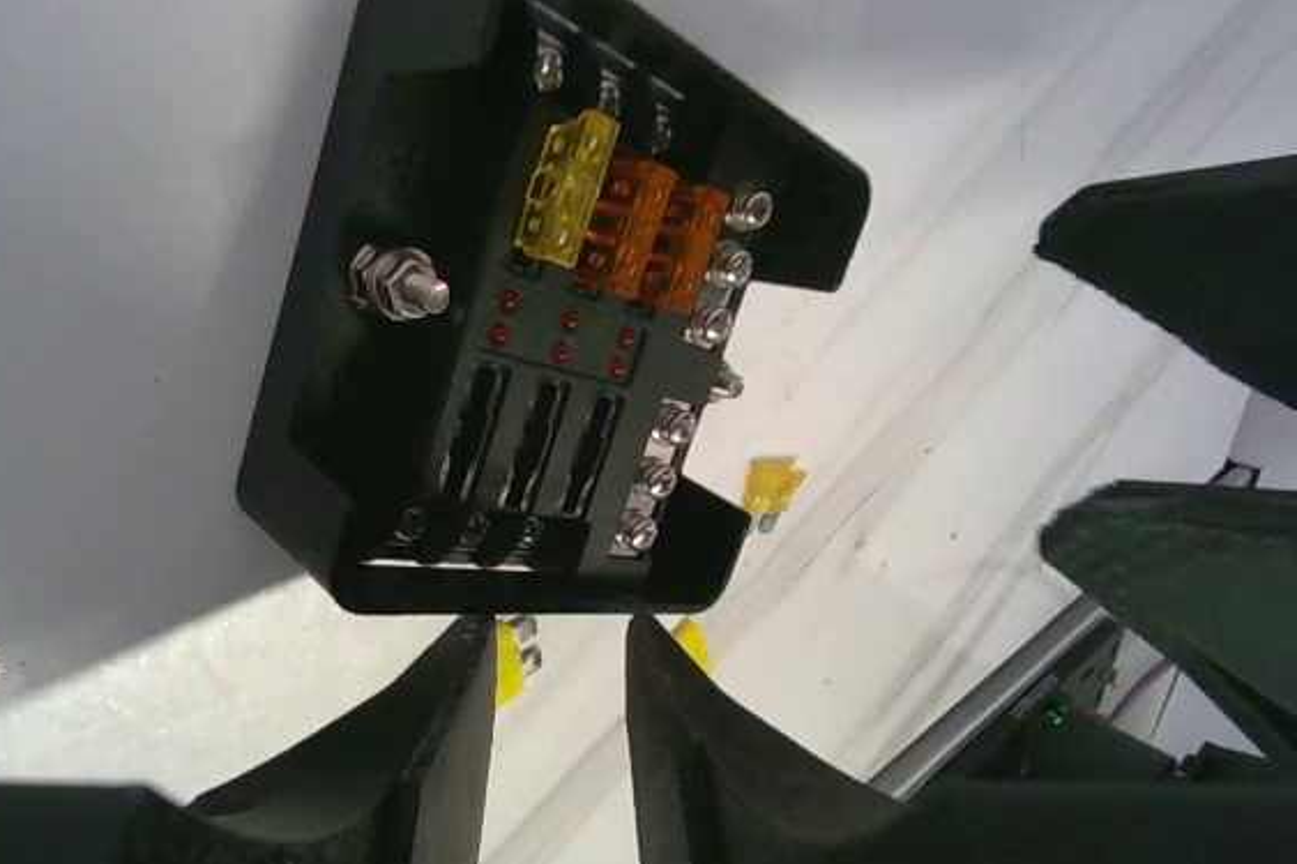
Work out how long the yellow fuse at column 563, row 194 is. Give it in cm.
-> 2.0 cm
Let me know the depth of the yellow fuse at column 563, row 194.
(1) 2.6 cm
(2) 5.6 cm
(3) 12.0 cm
-> 3
